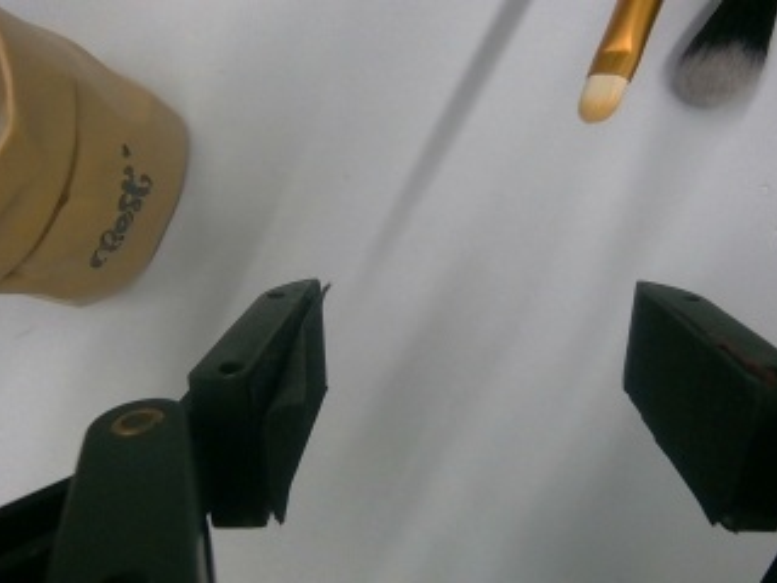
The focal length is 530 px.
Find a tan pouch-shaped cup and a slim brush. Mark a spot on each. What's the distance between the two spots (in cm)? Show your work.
Tan pouch-shaped cup: at (69, 212), depth ≈ 14.0 cm
Slim brush: at (724, 54), depth ≈ 16.0 cm
Offset in the image plane ≈ 19.3 cm
Depth offset = 16.0 - 14.0 = 2.0 cm
Total distance = √(offset in the image plane² + depth offset²) = √(19.3² + 2.0²) = 19.4 cm
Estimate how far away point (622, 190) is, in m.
0.18
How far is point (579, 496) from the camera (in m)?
0.19
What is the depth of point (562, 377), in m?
0.19
